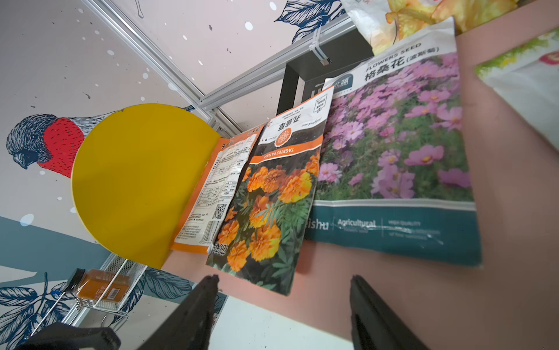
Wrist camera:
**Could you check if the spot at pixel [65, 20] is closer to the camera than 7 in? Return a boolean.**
False

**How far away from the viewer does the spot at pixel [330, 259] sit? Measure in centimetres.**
12.1

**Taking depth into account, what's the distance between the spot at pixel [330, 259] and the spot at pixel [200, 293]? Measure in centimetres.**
7.5

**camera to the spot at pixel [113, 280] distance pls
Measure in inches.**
17.2

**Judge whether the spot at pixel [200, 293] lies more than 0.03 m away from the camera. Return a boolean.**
True

